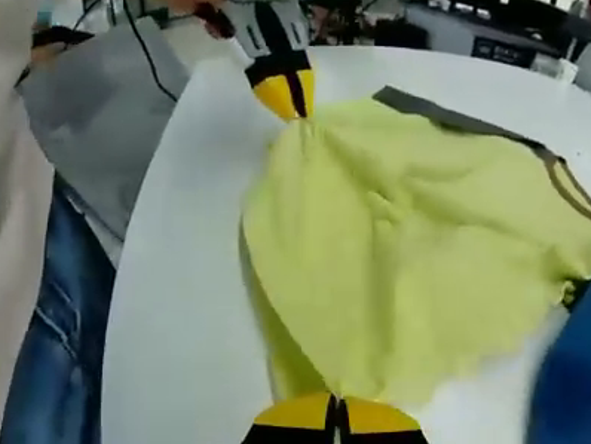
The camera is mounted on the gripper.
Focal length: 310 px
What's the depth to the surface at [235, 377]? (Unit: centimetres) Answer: 15.7 cm
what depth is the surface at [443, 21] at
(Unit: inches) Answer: 72.9 in
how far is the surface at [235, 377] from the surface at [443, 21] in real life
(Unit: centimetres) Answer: 261.0 cm
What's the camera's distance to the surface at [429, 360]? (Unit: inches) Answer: 5.9 in
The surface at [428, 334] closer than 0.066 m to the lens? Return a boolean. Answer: false
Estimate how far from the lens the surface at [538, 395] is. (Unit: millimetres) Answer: 125 mm
